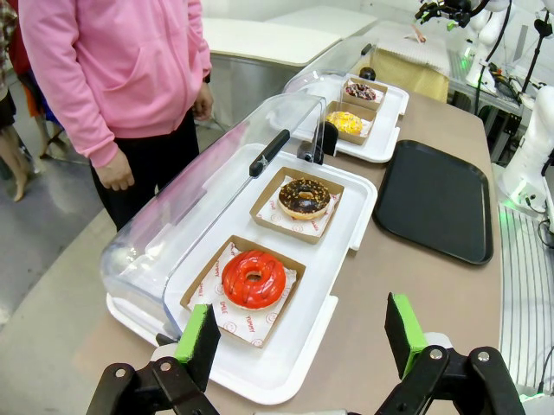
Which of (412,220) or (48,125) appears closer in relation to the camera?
(412,220)

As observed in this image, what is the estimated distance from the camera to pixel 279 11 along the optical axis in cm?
207.9

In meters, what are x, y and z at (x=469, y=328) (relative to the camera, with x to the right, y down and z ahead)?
(0.314, 0.190, 0.419)

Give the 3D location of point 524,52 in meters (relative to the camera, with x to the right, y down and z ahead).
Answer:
(1.735, -1.123, 1.486)

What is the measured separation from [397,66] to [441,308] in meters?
1.542

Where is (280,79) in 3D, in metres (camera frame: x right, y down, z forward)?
(0.026, -1.088, 2.411)

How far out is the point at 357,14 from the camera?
7.246 feet

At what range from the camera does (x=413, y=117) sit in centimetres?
87.4

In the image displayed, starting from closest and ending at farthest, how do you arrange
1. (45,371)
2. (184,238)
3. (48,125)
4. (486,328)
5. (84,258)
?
(184,238), (486,328), (45,371), (84,258), (48,125)

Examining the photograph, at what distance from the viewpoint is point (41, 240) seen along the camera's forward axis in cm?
152.3

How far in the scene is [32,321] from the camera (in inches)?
45.62

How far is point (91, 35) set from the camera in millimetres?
492

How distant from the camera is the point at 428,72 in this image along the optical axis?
4.950 feet

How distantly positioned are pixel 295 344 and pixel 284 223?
0.217 m

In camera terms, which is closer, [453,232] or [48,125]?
[453,232]

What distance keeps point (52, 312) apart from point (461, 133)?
1873 mm

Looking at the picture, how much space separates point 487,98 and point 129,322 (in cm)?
201.4

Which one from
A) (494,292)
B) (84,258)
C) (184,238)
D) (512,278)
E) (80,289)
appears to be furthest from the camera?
(84,258)

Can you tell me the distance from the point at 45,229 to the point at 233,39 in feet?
5.142

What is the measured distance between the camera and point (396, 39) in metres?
1.778

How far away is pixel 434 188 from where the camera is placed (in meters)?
0.649

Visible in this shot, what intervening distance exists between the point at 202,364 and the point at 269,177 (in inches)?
20.99

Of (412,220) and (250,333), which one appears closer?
(250,333)
